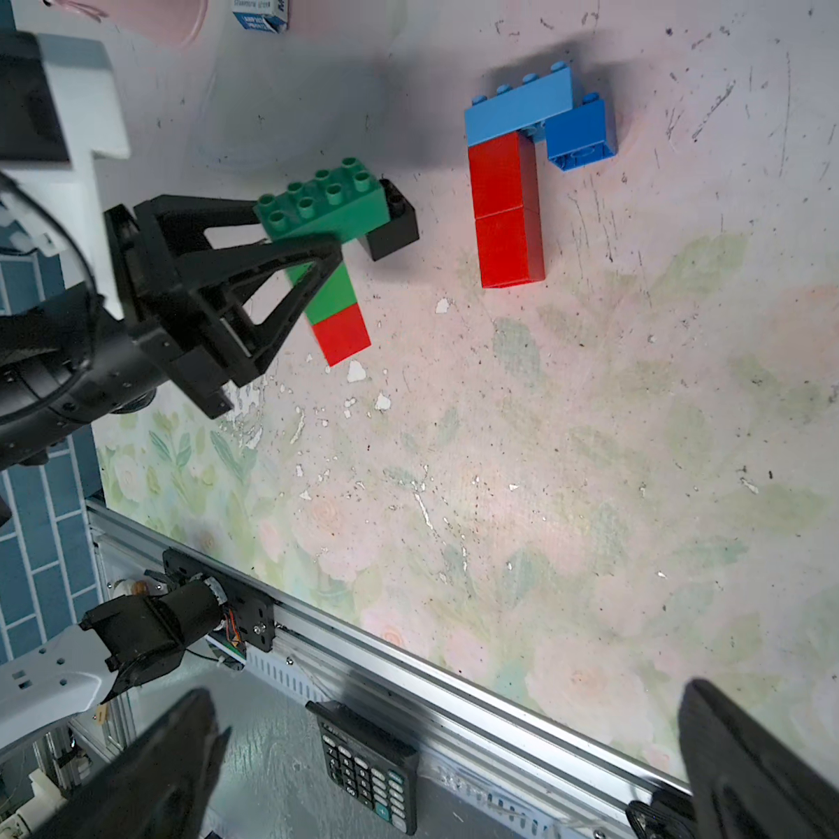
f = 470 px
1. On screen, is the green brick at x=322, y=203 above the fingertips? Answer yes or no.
yes
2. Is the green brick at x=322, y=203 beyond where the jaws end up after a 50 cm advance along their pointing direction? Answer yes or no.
no
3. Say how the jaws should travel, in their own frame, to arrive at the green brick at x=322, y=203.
left 0.061 m, up 0.078 m, forward 0.203 m
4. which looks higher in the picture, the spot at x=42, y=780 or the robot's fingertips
the robot's fingertips
